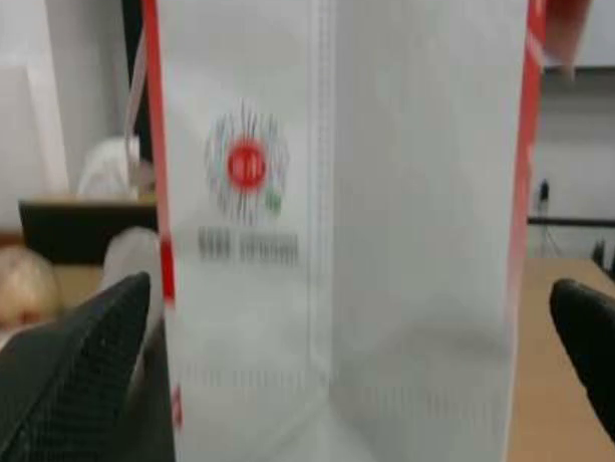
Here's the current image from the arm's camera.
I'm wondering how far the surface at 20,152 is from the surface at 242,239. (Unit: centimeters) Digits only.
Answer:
67.9
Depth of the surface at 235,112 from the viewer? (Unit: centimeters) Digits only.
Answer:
24.8
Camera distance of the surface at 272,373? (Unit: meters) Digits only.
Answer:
0.272
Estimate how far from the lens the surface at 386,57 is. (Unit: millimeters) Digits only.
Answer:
228
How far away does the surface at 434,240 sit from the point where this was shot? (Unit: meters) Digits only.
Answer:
0.235
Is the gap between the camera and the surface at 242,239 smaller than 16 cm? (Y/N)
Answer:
N.
